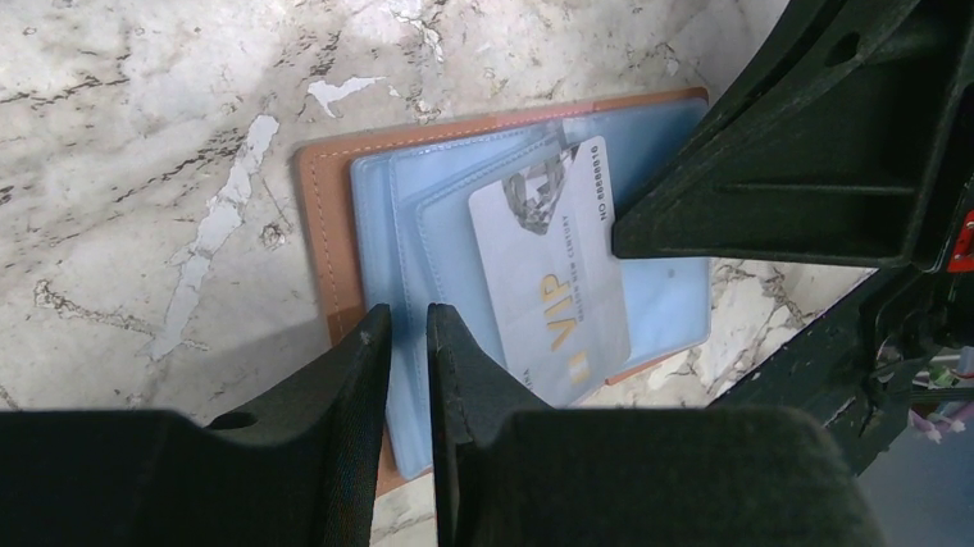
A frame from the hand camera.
1. How far do the fingertips need to slide left or right to match up with the silvery grey card at (555,279) (cm)? Positive means right.
4.6
2. How far must I push the gripper forward so the fingertips line up with the silvery grey card at (555,279) (cm)?
2.5
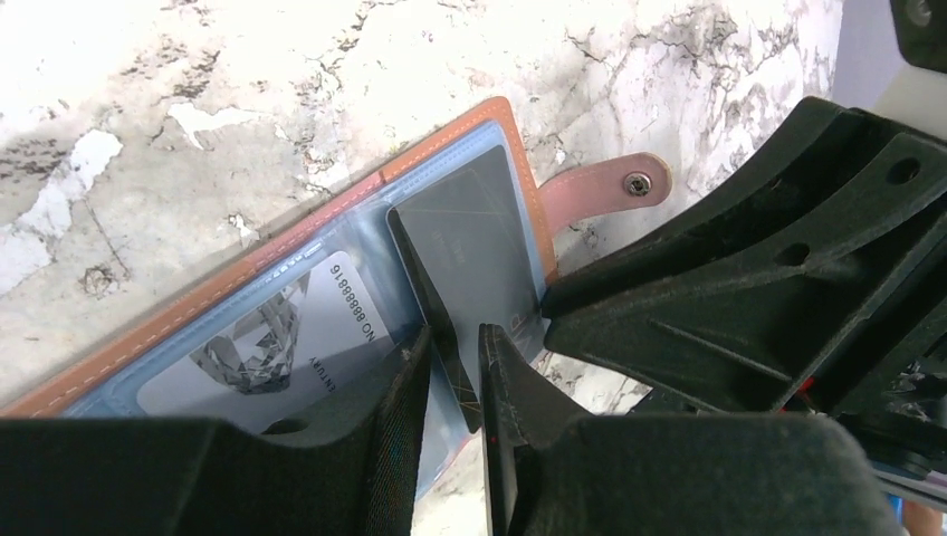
3. How far do the fingertips need to slide left or right to match up with the silvery card at (268,352) (cm)? Count right as positive.
-4.5
4. How far must I push the gripper forward so the fingertips line up with the dark grey card at (469,240) (cm)?
3.0
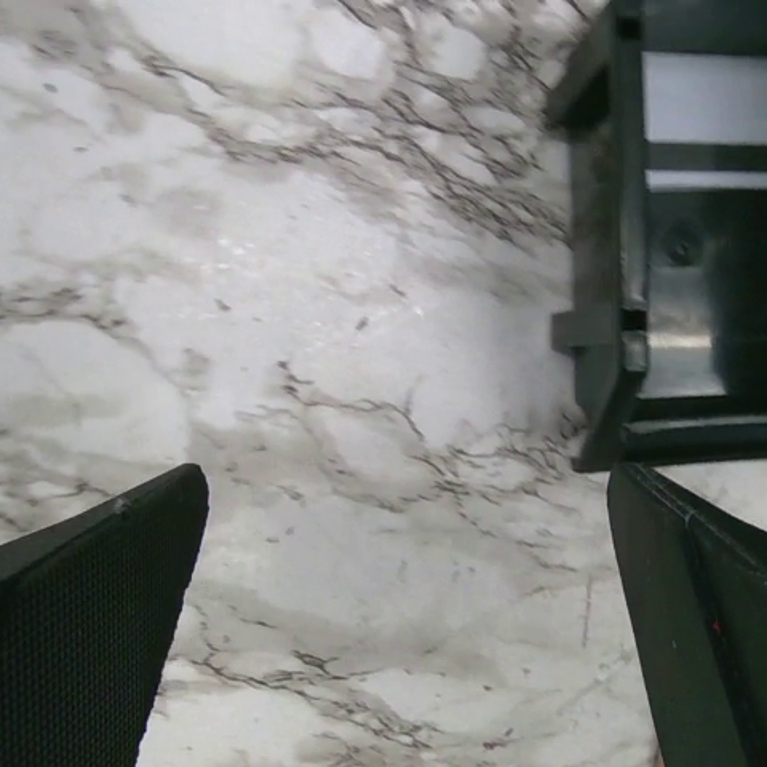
5. How far do the fingertips need to slide left or right to match up with the silvery card at (716,120) (cm)? Use signs: + is right.
12.5
6. How far must I push the gripper forward so the fingertips line up with the silvery card at (716,120) (cm)?
19.1
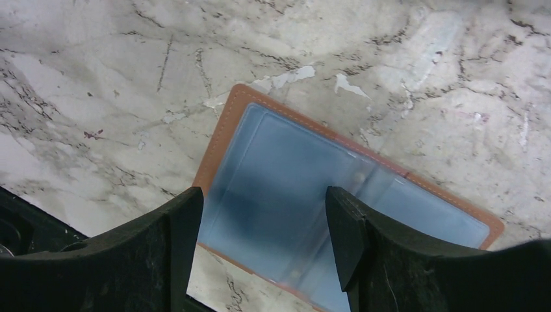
7. How far do the fingertips need to slide left or right to match up with the card holder at (292,156) (cm)? Count right as positive.
1.5
8. How far must I push the gripper forward so the fingertips line up with the card holder at (292,156) (cm)?
1.9
